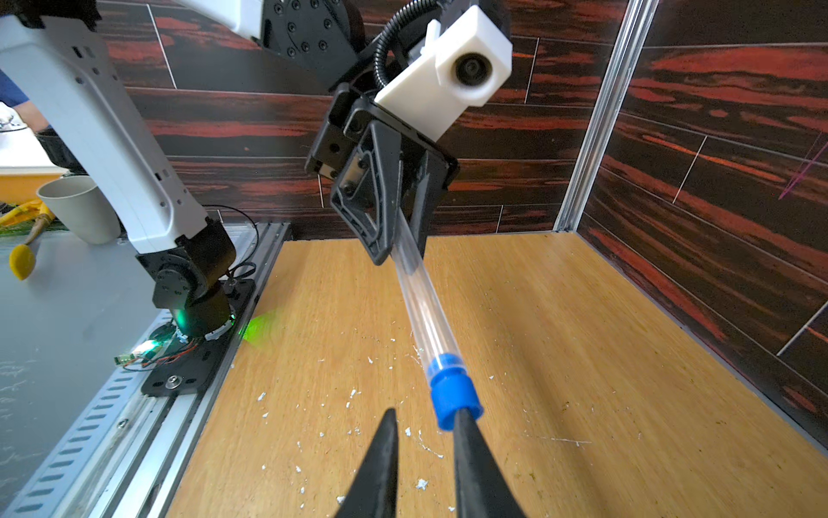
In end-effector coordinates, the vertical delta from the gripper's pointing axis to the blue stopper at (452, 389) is 0.6 cm up.
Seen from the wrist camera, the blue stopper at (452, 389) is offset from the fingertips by 1.1 cm right.
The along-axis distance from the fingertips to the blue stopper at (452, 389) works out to 0.7 cm.
